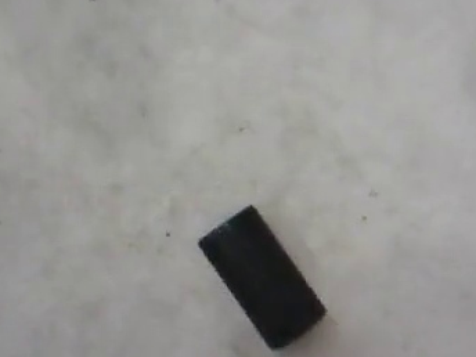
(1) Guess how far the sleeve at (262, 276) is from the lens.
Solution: Maybe 17.6 cm.
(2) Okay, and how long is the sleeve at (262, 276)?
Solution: Probably 3.7 cm.
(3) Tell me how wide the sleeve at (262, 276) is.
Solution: Approximately 1.8 cm.
